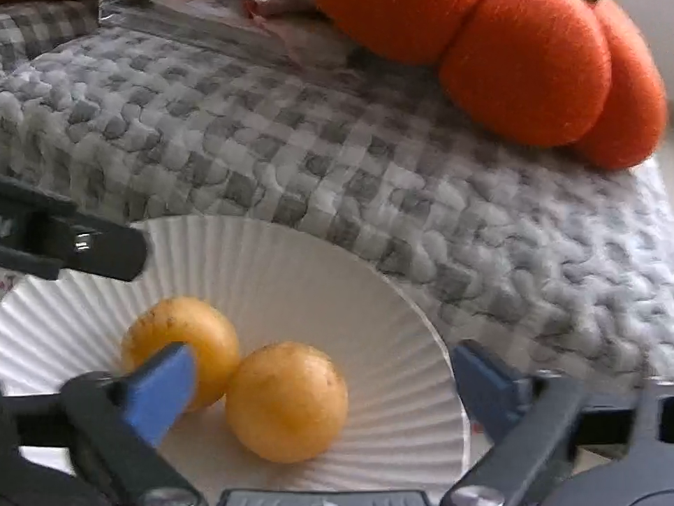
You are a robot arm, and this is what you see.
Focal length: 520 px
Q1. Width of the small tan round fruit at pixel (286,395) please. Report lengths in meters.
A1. 0.048 meters or so.

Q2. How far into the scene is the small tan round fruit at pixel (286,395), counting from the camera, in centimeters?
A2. The depth is 19.1 centimeters.

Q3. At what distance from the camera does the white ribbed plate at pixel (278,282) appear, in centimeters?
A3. 26.0 centimeters or so.

